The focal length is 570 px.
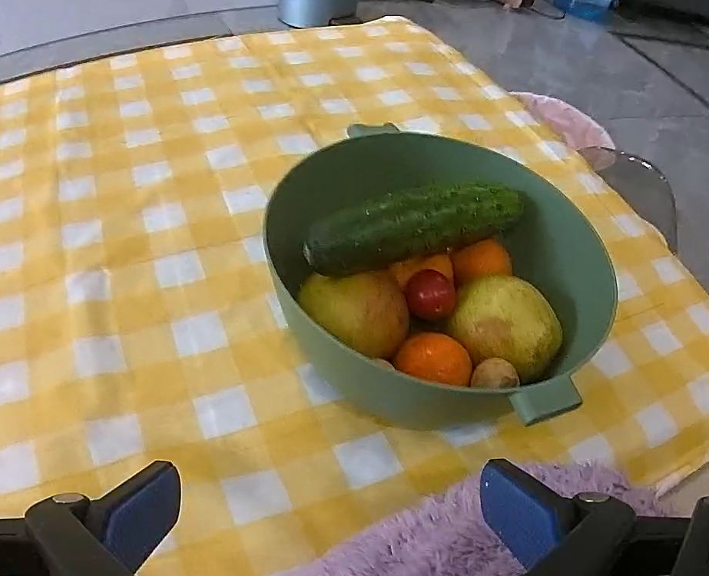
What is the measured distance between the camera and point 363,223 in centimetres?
31.2

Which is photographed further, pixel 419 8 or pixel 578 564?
pixel 419 8

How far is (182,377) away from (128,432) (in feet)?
0.15

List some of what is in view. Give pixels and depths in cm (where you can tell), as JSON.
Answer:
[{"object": "cucumber", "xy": [415, 227], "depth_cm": 32.4}, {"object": "yellow checked cloth", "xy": [19, 281], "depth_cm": 33.7}, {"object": "purple cushion", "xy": [403, 557]}, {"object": "green bowl", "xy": [580, 250], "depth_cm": 35.4}, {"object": "small red fruit", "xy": [430, 292], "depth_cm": 34.8}]

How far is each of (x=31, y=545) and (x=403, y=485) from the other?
0.25m

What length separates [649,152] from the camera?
144.6 cm

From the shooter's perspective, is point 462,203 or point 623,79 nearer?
point 462,203

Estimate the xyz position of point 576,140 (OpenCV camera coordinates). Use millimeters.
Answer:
(410, -276, 987)

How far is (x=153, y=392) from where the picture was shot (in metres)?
0.32

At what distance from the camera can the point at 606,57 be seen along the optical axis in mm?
1911

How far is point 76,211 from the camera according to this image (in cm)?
37.5

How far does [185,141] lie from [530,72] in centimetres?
151.8

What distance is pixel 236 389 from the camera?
1.074 feet

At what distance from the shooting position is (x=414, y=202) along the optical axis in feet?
1.07

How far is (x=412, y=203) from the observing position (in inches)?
12.82

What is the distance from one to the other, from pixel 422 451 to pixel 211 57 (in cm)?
43.7

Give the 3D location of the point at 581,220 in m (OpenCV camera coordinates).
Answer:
(0.147, -0.045, 0.350)

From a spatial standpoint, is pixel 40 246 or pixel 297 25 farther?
pixel 297 25
